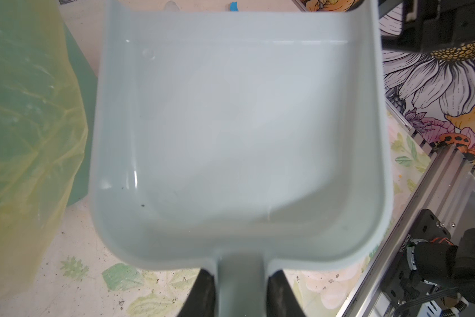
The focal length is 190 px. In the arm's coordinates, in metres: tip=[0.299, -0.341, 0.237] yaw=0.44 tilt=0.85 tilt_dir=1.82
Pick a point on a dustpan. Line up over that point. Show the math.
Dustpan: pixel (241, 125)
Going straight down, the gripper lands at: (209, 236)
Offset right in the image ≈ -0.001 m
Offset up in the image ≈ 0.062 m
Image right, in the arm's axes = (cos(yaw), sin(yaw)) = (cos(0.44), sin(0.44)) = (0.905, 0.426)
Image up, in the arm's axes = (-sin(yaw), cos(yaw)) = (-0.426, 0.905)
Move = offset right × image right + offset up × image up = -0.001 × (0.905, 0.426) + 0.062 × (-0.426, 0.905) = (-0.027, 0.056) m
Target = tip + move = (0.299, -0.341) + (-0.027, 0.056) = (0.272, -0.285) m
Distance to move = √((-0.027)² + 0.056²) = 0.062 m
Lined up already (within 0.02 m)? 0.062 ≥ 0.02, so no
